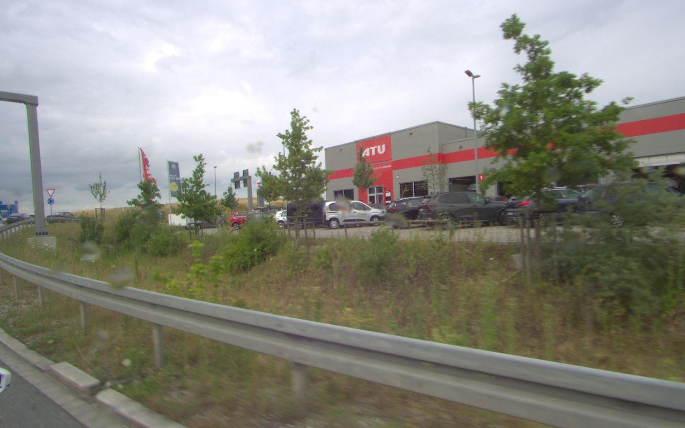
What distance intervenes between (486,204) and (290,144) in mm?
9596

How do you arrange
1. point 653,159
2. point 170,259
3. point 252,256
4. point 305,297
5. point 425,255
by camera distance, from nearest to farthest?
point 425,255 < point 305,297 < point 252,256 < point 170,259 < point 653,159

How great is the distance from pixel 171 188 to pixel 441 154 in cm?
3057

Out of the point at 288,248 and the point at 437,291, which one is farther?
the point at 288,248

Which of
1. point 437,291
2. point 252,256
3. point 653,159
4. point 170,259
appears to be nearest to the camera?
point 437,291

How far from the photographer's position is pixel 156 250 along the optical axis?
1032 inches

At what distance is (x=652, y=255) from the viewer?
7.91 meters

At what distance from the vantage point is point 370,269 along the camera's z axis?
11.4 metres

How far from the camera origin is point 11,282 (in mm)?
9185

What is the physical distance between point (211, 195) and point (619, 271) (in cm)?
2224

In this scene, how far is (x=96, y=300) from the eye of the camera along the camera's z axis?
462 cm

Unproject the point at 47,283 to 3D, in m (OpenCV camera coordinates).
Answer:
(-4.48, 1.02, 5.79)

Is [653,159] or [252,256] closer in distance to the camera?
[252,256]

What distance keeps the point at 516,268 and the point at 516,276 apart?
61cm

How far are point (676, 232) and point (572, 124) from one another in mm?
2729

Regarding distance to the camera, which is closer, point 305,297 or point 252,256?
point 305,297

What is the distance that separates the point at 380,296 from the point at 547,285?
4.78 metres

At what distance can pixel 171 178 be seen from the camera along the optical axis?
44.4 metres

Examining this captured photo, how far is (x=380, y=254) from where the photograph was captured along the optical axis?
11.2 meters

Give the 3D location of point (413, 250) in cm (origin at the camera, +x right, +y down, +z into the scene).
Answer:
(211, 104, 1122)

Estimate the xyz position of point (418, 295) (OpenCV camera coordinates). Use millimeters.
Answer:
(2080, 2160, 10329)

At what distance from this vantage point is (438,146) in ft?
125

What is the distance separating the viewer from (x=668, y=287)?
7189mm
